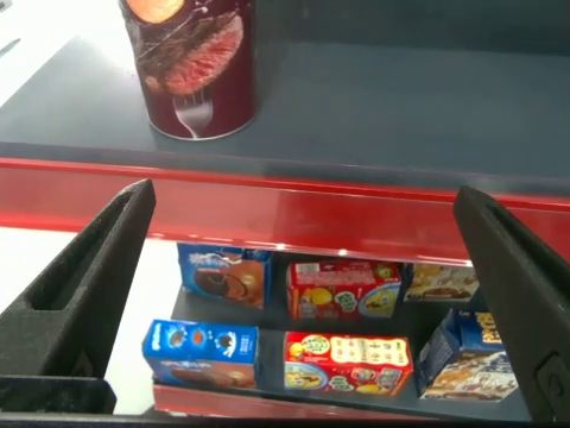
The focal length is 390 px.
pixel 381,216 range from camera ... 210 mm
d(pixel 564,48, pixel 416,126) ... 163 mm
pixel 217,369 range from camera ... 486 mm
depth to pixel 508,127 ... 232 mm
